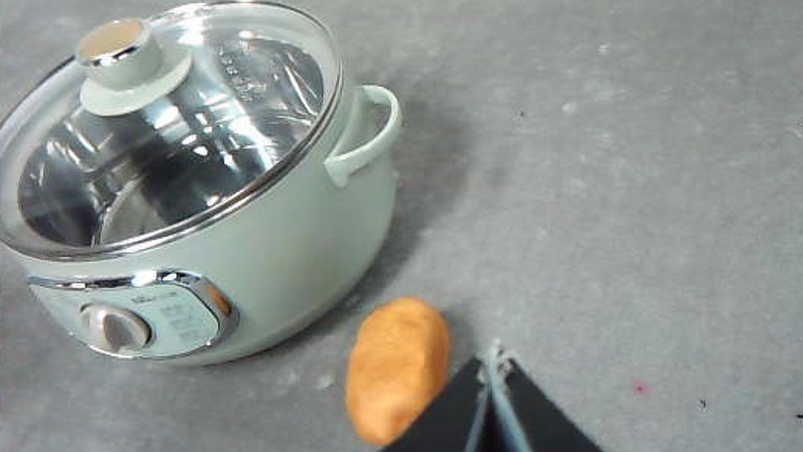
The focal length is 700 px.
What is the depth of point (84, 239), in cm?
48.1
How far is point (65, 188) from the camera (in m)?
0.483
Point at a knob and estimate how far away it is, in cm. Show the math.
Pixel: (116, 330)
Edges: (84, 328), (150, 328)
Span in pixels = 150 − 84 = 66 px
Actual span ≈ 3.8 cm
Distance from the camera = focal length × actual span / span in pixels = 700 × 3.8 / 66 = 40.3 cm
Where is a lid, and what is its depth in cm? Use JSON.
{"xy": [178, 113], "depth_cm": 51.5}
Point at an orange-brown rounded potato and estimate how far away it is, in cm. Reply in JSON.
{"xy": [398, 362], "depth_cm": 39.8}
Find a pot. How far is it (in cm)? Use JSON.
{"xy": [195, 183], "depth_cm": 55.4}
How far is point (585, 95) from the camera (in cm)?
59.7
